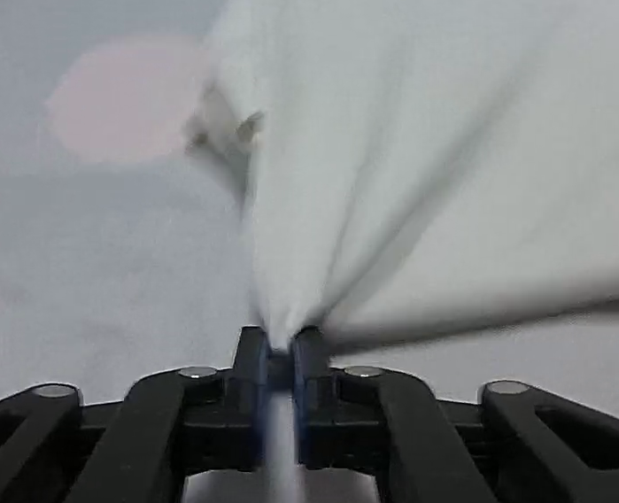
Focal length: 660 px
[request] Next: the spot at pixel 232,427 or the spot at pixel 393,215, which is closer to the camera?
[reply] spot at pixel 232,427
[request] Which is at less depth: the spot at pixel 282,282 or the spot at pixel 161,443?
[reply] spot at pixel 161,443
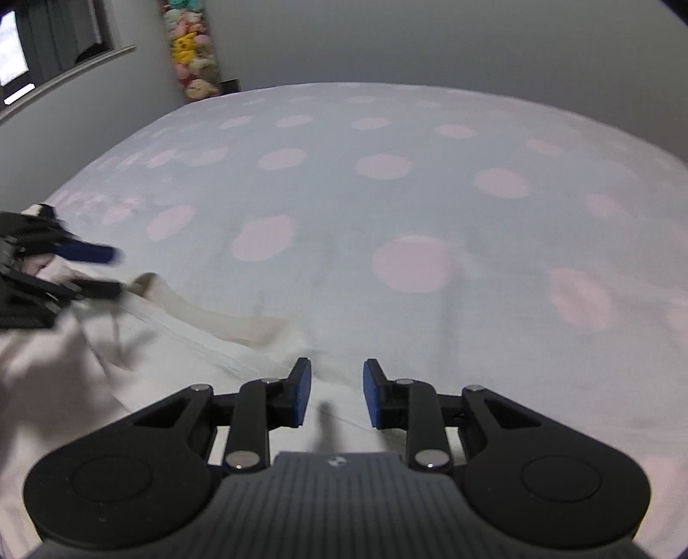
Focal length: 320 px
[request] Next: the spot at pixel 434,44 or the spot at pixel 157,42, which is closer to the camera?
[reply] spot at pixel 434,44
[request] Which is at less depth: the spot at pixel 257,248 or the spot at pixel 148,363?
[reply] spot at pixel 148,363
